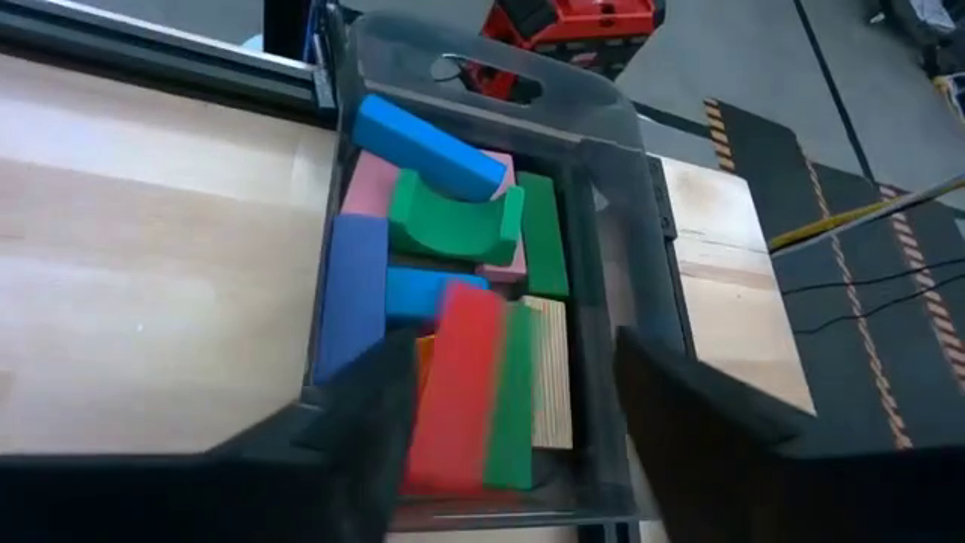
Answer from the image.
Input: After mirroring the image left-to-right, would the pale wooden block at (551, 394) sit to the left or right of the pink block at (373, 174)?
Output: Left
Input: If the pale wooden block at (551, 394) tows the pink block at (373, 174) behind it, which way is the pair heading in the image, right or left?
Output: Right
